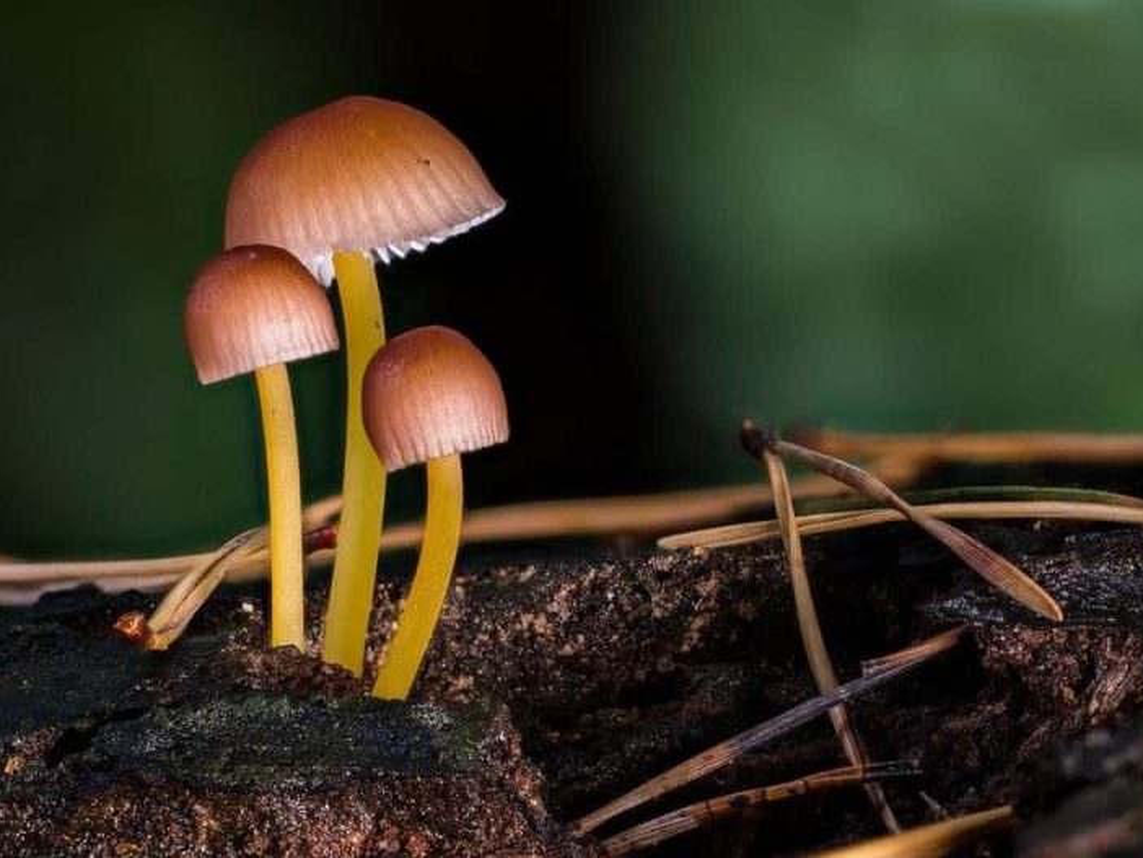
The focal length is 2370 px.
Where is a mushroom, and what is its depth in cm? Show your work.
Location: (337, 230)
Opposite edges: (352, 669), (357, 95)
Apparent size = sqrt((357 - 352)**2 + (669 - 95)**2) = 574 px
True size ~ 4.9 cm
Distance from the camera = focal length * true size / apparent size = 2370 * 4.9 / 574 = 20.2 cm
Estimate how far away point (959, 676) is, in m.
0.199
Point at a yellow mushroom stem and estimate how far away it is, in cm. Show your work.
Location: (354, 474)
Opposite edges: (350, 669), (360, 254)
Apparent size = sqrt((360 - 350)**2 + (669 - 254)**2) = 415 px
True size ~ 3.7 cm
Distance from the camera = focal length * true size / apparent size = 2370 * 3.7 / 415 = 21.1 cm
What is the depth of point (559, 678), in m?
0.217
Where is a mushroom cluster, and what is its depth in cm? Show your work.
Location: (393, 386)
Opposite edges: (332, 101), (378, 692)
Apparent size = sqrt((378 - 332)**2 + (692 - 101)**2) = 593 px
True size ~ 5.0 cm
Distance from the camera = focal length * true size / apparent size = 2370 * 5.0 / 593 = 20.0 cm
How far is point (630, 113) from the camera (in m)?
0.231
